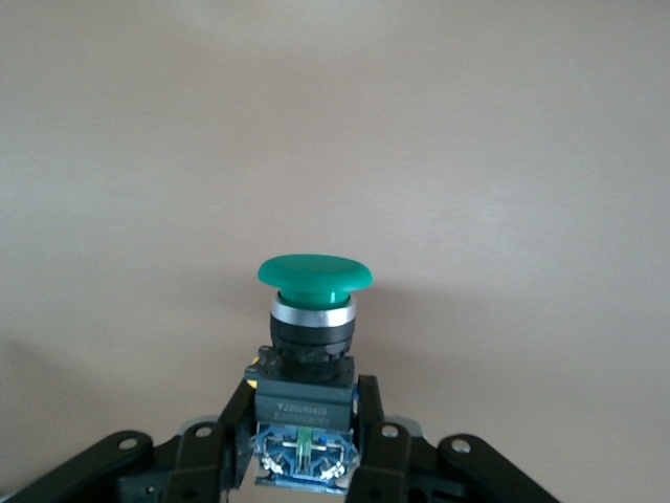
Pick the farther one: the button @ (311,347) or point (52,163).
Point (52,163)
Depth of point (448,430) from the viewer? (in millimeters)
337 millimeters
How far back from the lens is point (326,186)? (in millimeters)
353 millimeters
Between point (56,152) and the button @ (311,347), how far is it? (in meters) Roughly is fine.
0.40 meters
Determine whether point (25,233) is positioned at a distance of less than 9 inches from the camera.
No
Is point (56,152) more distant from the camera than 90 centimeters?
No
